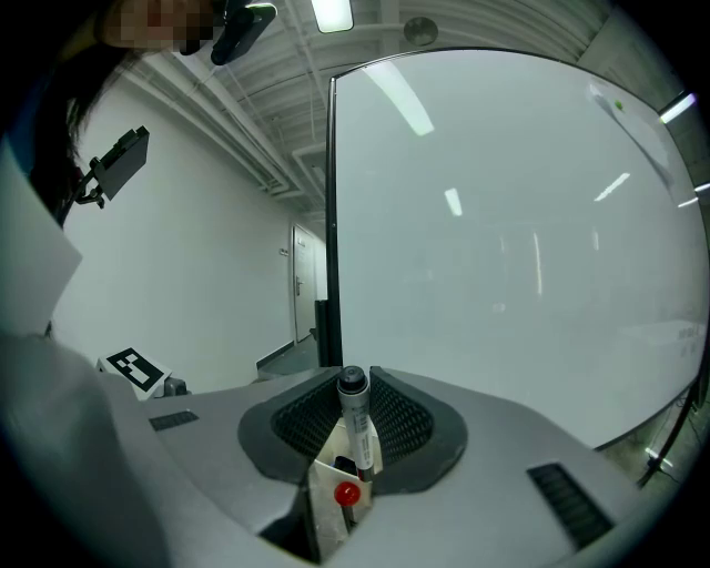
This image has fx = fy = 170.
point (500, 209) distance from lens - 16.0 cm
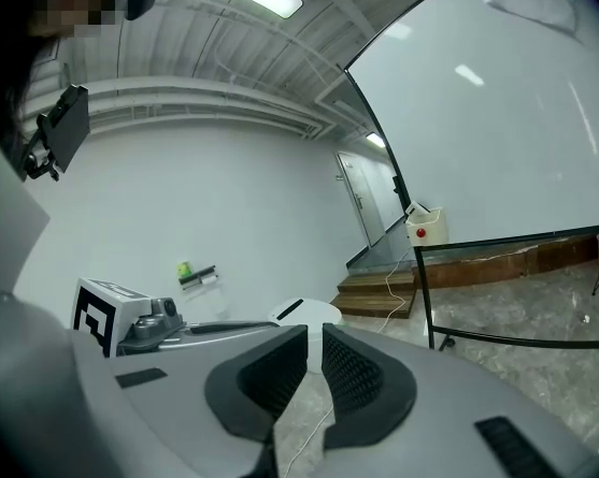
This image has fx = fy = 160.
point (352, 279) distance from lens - 209.1 cm
